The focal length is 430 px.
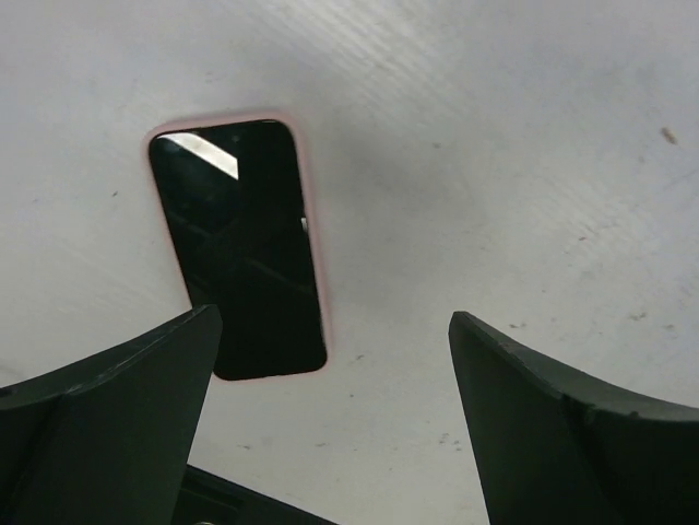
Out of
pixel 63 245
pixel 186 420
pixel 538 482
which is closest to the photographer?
pixel 538 482

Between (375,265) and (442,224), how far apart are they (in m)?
0.043

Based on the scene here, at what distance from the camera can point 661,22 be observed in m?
0.198

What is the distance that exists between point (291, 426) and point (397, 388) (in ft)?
0.251

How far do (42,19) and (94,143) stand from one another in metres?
0.053

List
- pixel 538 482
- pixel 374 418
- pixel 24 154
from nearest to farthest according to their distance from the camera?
1. pixel 538 482
2. pixel 24 154
3. pixel 374 418

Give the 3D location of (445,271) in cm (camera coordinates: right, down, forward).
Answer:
(5.6, 0.2, 24.8)

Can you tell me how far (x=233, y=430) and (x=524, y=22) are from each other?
289mm

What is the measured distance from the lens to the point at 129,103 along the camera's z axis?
0.649 feet

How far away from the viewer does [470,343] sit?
0.413 ft

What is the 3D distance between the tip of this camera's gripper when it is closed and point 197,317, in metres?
0.045

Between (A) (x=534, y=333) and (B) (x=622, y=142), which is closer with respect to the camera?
(B) (x=622, y=142)

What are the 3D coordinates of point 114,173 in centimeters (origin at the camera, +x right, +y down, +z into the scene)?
(-11.6, -4.7, 21.1)

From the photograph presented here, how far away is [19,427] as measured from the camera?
0.197 feet

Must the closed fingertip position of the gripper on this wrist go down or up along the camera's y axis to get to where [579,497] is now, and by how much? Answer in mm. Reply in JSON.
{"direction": "down", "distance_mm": 20}

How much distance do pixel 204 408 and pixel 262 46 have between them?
21.8 centimetres

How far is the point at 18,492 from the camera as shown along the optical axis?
0.064 meters

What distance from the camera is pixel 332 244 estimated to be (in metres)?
0.236

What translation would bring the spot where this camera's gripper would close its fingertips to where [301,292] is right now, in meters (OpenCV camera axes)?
(-0.020, -0.003, 0.088)

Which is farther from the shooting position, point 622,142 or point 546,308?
point 546,308

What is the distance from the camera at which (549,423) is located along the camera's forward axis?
7.6cm

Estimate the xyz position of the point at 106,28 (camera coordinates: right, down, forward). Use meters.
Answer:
(-0.105, -0.104, 0.184)

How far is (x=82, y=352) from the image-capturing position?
0.838 ft

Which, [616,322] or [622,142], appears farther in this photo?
[616,322]

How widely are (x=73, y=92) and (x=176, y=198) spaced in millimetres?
64

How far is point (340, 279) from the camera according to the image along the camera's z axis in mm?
245

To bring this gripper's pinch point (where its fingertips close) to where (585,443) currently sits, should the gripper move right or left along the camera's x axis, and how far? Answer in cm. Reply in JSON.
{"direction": "right", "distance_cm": 4.1}
